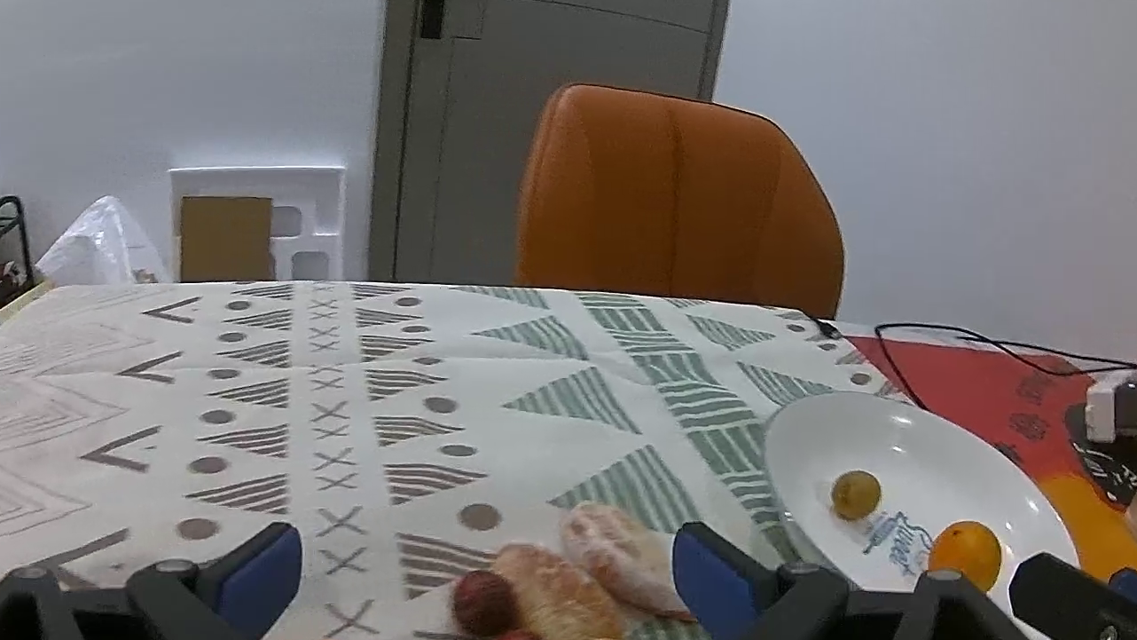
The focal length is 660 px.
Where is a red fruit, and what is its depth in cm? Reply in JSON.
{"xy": [485, 604], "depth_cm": 23.7}
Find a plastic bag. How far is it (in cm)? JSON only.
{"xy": [105, 248], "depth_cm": 136.2}
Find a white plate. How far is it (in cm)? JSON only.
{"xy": [938, 477], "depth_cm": 34.1}
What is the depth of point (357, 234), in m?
1.705
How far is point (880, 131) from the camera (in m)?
1.051
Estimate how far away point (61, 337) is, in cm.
39.5
